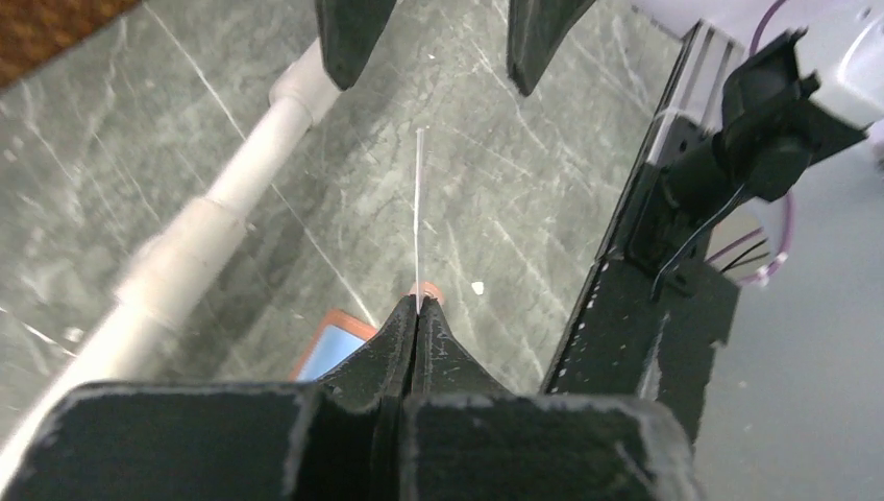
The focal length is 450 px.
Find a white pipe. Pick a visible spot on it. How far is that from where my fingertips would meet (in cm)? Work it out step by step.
Where the fingertips would meet: pixel (422, 306), depth ≈ 14.9 cm
White pipe: pixel (179, 263), depth ≈ 21.6 cm
Forward = object depth - fingertip depth = 21.6 - 14.9 = 6.7 cm
Right of the fingertips ≈ -12.0 cm
Down from the fingertips ≈ -1.3 cm
Straight-line distance = √(forward² + right² + down²) = √(6.7² + (-12.0)² + (-1.3)²) = 13.8 cm
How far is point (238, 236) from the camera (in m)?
0.24
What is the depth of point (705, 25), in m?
0.56
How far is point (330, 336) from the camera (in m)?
0.28
